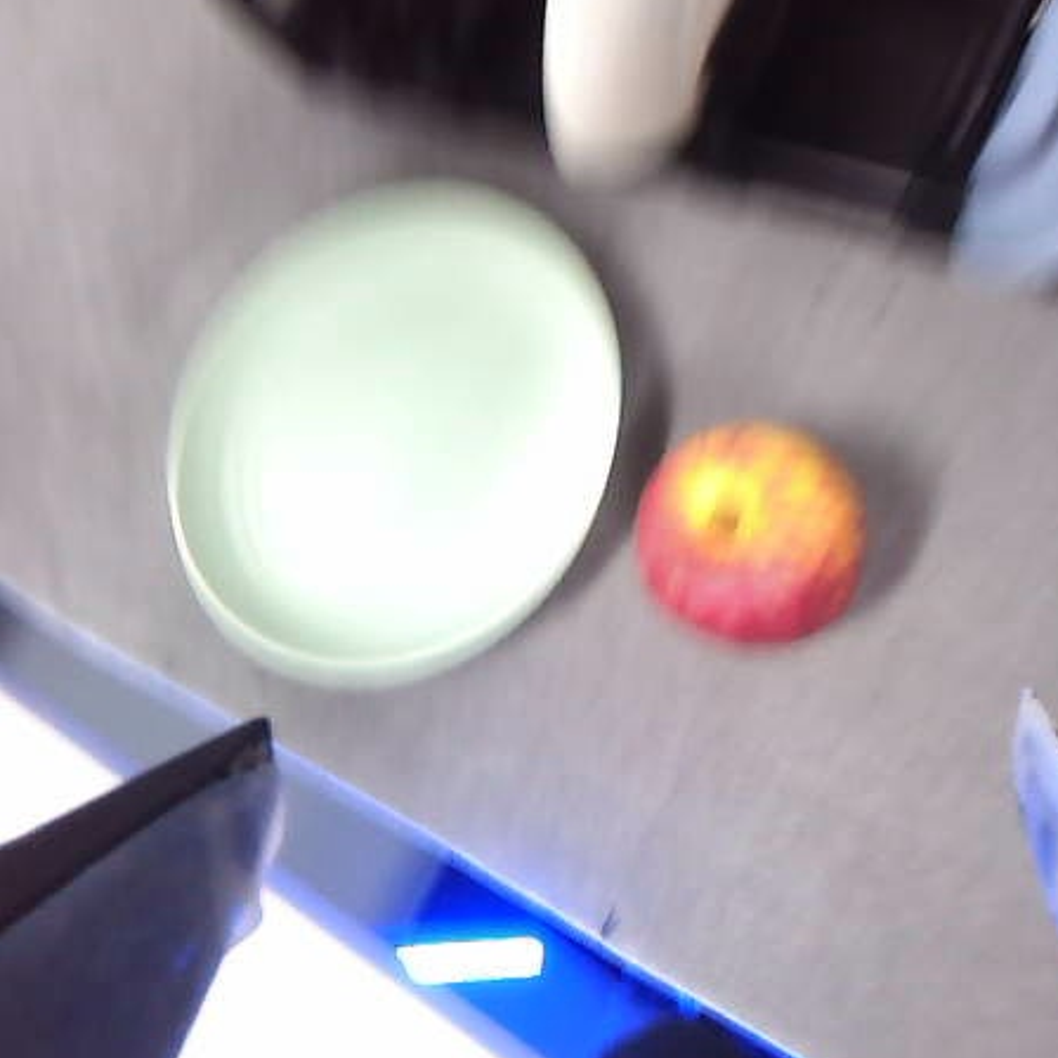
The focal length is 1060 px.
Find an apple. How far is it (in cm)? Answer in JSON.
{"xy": [752, 513], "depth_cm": 33.2}
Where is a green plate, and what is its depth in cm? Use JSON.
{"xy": [395, 412], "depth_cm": 45.5}
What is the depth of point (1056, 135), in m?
0.379
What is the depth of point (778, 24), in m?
0.400
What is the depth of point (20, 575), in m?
0.497
